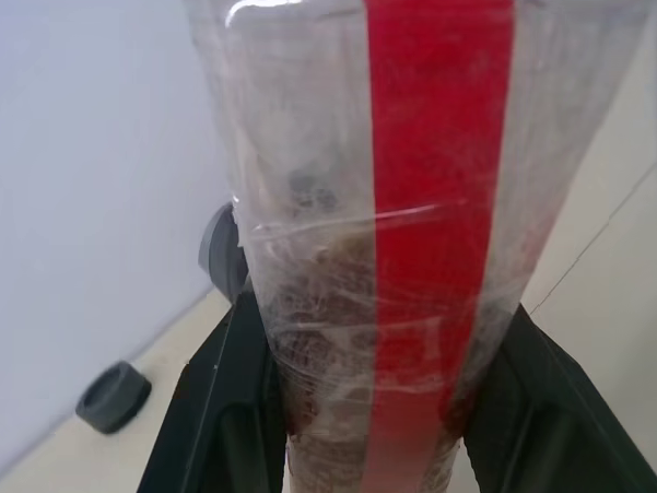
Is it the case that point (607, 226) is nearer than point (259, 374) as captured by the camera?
No

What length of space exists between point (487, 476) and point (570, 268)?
0.26 meters

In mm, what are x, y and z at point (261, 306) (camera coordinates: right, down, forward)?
(-10, 9, 64)

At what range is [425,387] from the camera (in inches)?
2.45

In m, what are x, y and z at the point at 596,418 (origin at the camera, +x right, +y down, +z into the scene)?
(0.038, 0.024, 0.060)

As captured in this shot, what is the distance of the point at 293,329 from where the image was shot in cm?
6.1

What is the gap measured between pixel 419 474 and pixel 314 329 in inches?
1.40

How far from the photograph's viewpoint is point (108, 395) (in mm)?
425

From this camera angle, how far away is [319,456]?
7.1 cm

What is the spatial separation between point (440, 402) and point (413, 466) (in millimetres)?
16

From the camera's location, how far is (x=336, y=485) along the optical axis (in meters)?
0.07

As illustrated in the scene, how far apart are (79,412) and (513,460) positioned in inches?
18.85

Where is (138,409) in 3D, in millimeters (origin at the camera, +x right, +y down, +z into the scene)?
(-194, 167, 437)

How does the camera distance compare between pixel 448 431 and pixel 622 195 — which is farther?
pixel 622 195

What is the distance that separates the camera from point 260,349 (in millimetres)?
62

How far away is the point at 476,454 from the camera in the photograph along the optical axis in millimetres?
68

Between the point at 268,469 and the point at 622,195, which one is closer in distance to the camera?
the point at 268,469

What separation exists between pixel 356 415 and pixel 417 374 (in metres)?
0.01

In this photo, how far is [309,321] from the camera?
6.0 cm

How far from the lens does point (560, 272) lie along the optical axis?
28.3cm
